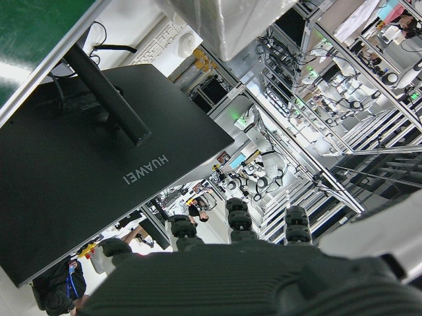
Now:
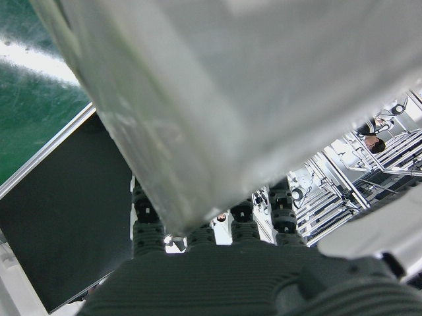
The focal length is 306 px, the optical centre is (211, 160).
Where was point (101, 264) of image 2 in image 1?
[67, 238]
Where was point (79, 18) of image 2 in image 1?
out of view
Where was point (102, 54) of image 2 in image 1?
out of view
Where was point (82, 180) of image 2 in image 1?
[42, 163]
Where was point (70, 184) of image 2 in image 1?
[31, 167]
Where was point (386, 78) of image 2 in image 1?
out of view
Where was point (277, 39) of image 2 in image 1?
out of view
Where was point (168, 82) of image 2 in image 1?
out of view
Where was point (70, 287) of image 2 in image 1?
[37, 260]
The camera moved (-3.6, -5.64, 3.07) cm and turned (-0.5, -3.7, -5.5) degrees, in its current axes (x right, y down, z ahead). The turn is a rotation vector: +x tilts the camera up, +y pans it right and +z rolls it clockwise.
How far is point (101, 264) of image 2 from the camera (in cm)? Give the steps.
Match in image 1: (67, 238)
Lens distortion: small
Without the rotation = (67, 238) rotated by (0.5, 3.7, 5.5) degrees = (84, 220)
Parallax in y = 220 - 264 = -44 px
Pixels from centre = 220 - 160 = 60 px
Depth = (focal length * move down - pixels from centre * move ahead) / parallax = (306 * (-5.64) - 60 * 3.07) / (-44) = (-1725.84 - 184.2) / (-44) = -1910.04 / (-44) = 43.4 cm
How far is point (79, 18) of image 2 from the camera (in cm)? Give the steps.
Match in image 1: out of view, so can't triangulate
Estimated depth ~ 11.4 cm
